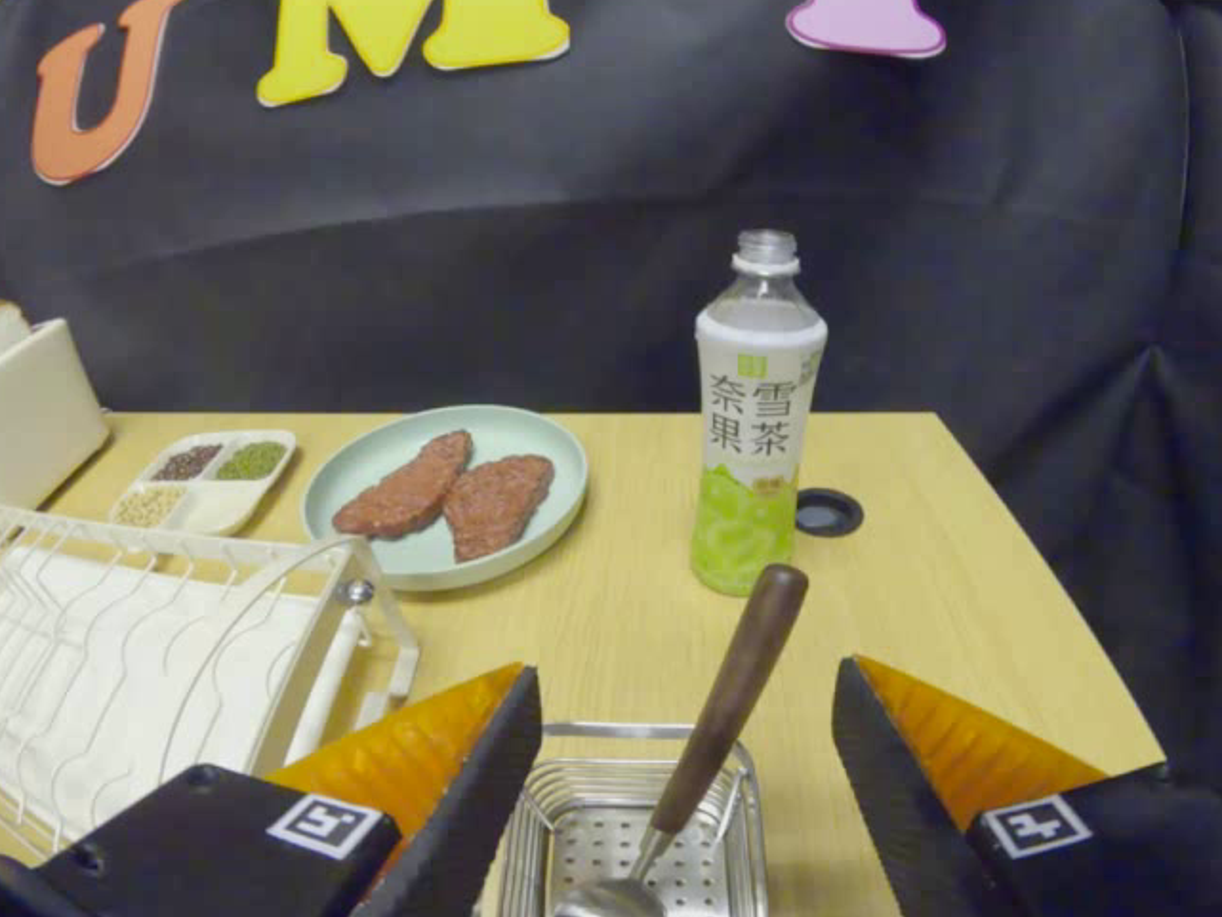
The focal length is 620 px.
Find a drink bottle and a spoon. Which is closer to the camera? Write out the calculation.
Drink bottle: at (757, 418), depth ≈ 26.1 cm
Spoon: at (677, 799), depth ≈ 12.7 cm
Comparison: 12.7 < 26.1
Closer to the camera: spoon
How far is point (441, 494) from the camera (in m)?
0.38
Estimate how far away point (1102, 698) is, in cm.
23.5
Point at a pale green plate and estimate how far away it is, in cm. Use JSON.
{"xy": [553, 466], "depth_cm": 42.1}
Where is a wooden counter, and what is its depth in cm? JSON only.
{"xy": [963, 590], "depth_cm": 32.2}
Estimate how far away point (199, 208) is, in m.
0.46
